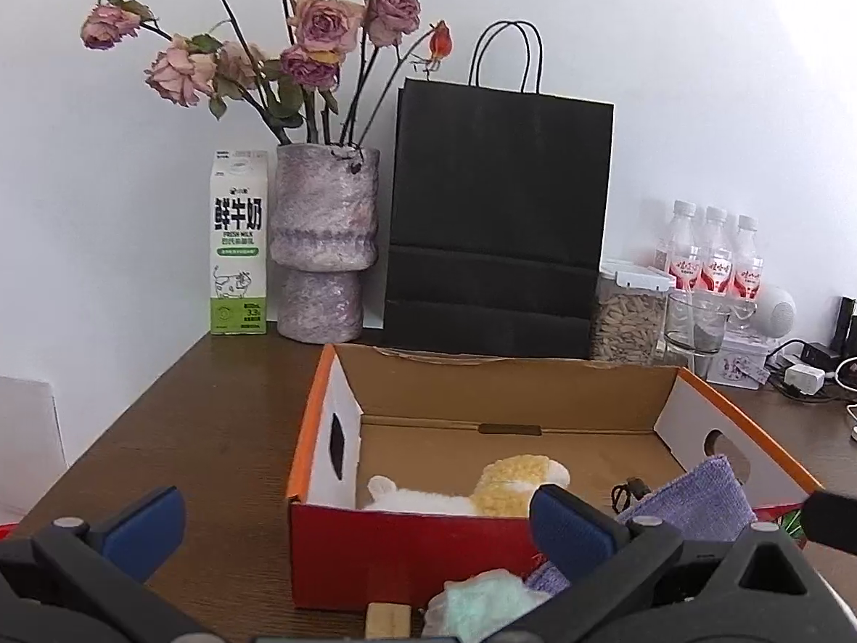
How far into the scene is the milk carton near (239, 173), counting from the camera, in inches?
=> 24.4
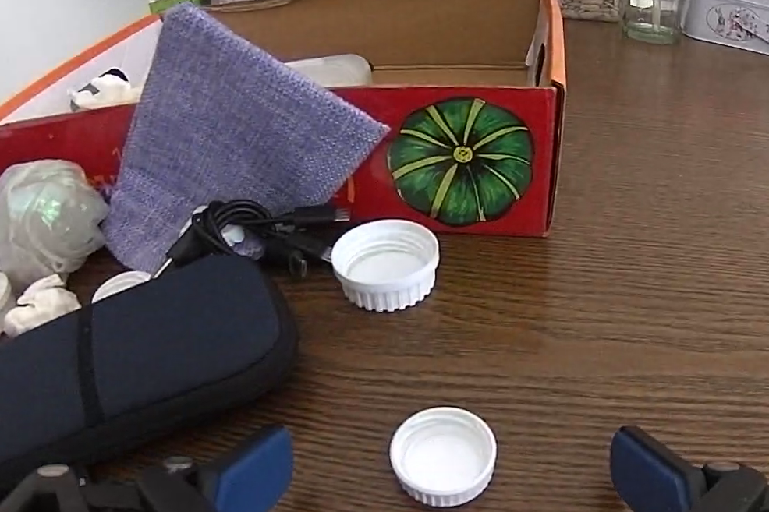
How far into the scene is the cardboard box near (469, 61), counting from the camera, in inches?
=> 16.5
